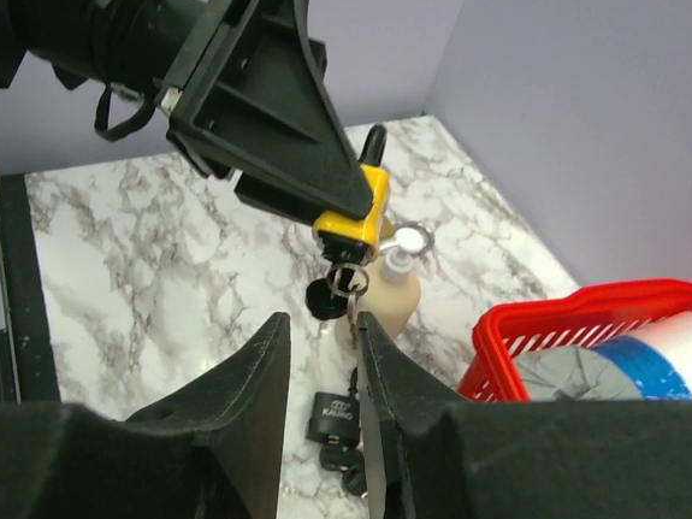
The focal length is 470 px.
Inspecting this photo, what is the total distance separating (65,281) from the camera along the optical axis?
0.557 metres

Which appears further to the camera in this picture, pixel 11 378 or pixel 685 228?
pixel 685 228

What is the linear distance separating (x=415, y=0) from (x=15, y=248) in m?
0.683

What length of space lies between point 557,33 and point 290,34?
0.613 metres

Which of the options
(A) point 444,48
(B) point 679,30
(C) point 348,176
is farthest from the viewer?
(A) point 444,48

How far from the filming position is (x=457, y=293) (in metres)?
0.674

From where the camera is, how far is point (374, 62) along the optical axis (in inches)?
32.20

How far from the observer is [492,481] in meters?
0.033

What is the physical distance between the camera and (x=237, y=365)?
0.100m

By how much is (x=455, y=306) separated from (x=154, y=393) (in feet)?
1.306

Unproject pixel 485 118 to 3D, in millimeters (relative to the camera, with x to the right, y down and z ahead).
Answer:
(245, -247, 828)

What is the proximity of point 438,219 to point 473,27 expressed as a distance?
340 mm

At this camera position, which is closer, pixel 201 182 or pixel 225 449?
pixel 225 449

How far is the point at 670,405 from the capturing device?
0.034 meters

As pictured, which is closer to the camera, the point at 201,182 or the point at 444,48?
the point at 201,182

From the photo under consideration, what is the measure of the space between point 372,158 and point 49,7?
0.555 ft

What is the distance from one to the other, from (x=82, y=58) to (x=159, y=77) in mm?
45

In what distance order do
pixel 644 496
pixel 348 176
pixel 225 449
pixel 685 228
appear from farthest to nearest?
pixel 685 228, pixel 348 176, pixel 225 449, pixel 644 496

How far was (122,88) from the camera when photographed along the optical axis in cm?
23.2

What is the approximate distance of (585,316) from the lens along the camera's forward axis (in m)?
0.387

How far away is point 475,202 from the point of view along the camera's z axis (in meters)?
0.803

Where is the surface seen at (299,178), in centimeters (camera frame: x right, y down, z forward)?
(-1.9, -3.3, 19.6)

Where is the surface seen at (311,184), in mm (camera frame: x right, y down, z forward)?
(-14, -31, 195)
